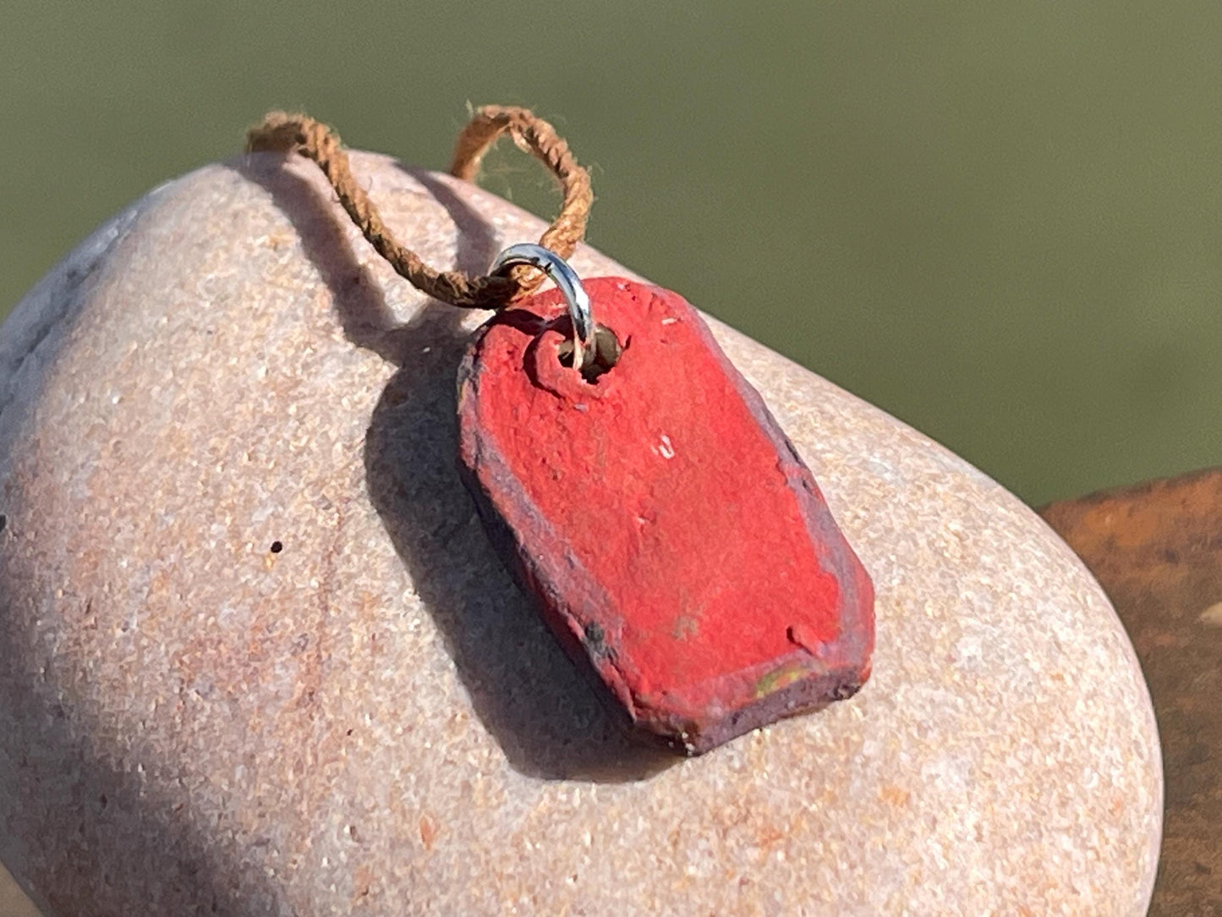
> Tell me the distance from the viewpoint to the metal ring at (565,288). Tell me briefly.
I'd say 3.7 inches.
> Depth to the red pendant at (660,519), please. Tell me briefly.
3.7 inches.
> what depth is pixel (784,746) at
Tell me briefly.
Somewhere near 3.7 inches.
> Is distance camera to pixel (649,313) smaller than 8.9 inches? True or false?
true
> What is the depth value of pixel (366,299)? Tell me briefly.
I'd say 4.2 inches.
